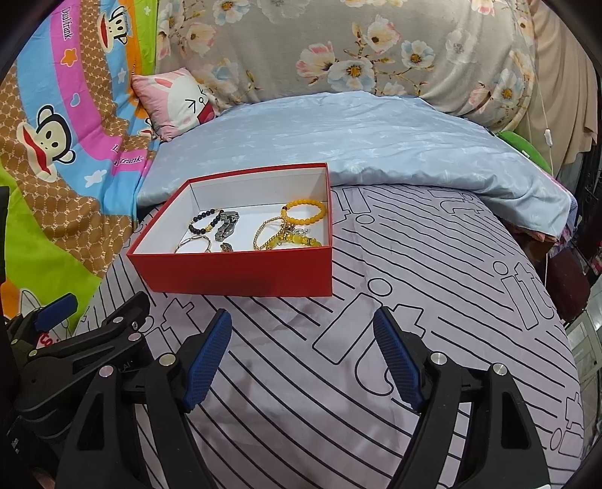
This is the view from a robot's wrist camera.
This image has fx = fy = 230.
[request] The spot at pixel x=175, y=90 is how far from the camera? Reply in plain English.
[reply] The spot at pixel x=175, y=90 is at a depth of 66cm.
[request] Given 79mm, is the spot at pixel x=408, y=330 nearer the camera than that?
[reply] No
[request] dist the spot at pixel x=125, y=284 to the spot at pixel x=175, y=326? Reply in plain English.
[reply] A straight line from the spot at pixel x=125, y=284 to the spot at pixel x=175, y=326 would be 13cm long.
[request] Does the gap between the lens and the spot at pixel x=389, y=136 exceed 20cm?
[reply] Yes
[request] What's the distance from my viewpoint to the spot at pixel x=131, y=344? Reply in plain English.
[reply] Seen from the camera, the spot at pixel x=131, y=344 lies at a depth of 8cm.
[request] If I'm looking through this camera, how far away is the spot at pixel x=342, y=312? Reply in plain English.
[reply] The z-distance from the camera to the spot at pixel x=342, y=312 is 21cm.
